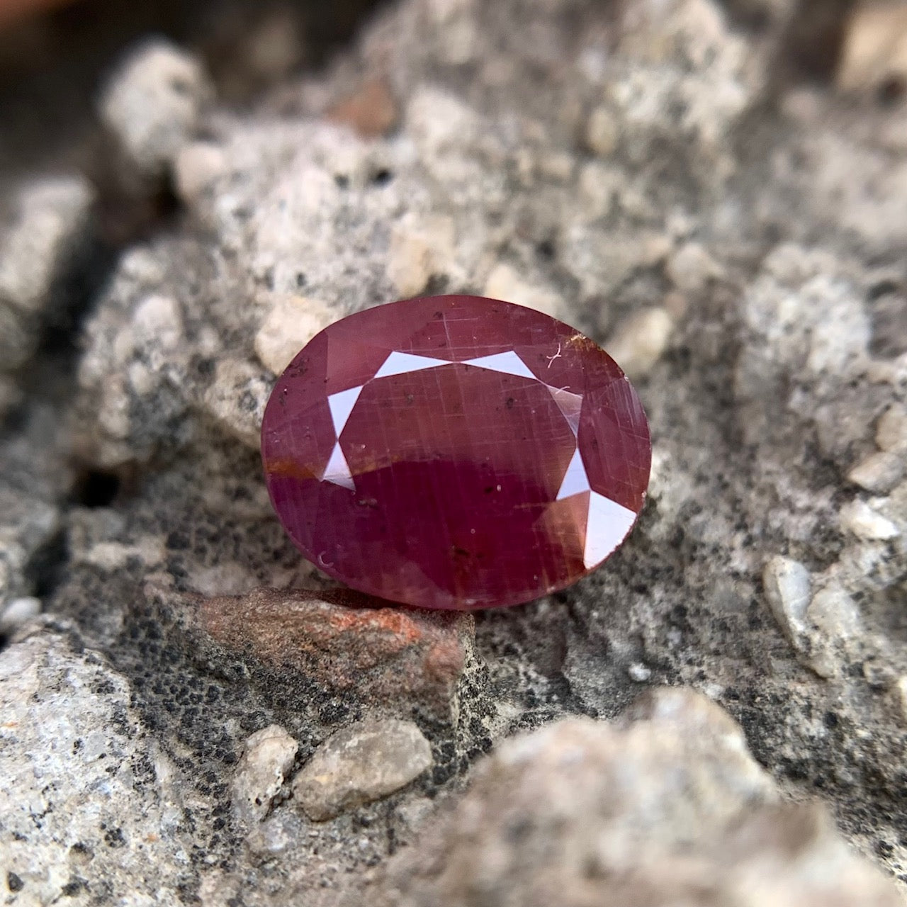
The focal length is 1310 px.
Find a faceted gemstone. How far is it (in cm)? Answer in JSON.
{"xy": [454, 453], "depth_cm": 4.0}
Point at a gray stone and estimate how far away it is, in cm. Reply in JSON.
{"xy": [360, 767], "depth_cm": 3.9}
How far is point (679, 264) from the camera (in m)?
0.050
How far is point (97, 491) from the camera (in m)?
0.049
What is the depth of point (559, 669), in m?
0.043
